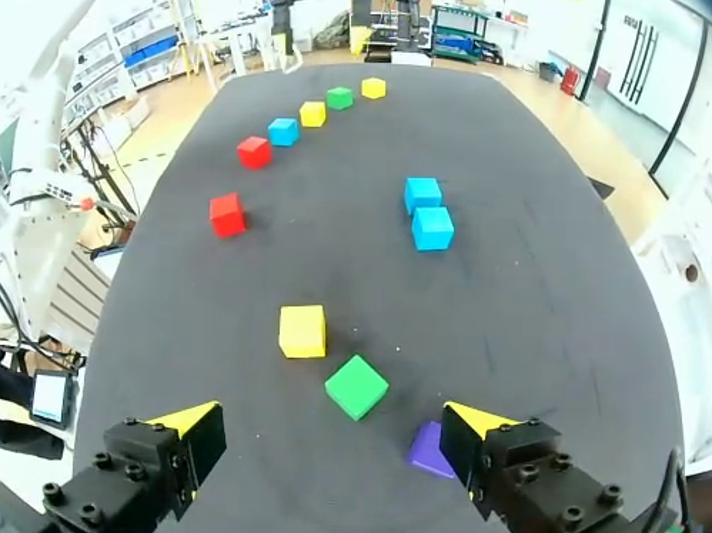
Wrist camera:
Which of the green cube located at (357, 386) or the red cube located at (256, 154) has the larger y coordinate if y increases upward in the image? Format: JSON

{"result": "the red cube"}

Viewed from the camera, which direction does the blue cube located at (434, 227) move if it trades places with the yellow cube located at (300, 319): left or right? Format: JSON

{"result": "left"}

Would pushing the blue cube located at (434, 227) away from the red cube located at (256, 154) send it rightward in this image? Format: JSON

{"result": "yes"}

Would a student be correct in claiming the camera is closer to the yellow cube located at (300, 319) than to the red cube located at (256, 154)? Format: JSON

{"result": "yes"}

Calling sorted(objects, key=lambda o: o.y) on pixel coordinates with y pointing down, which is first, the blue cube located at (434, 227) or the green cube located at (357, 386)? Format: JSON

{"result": "the blue cube"}

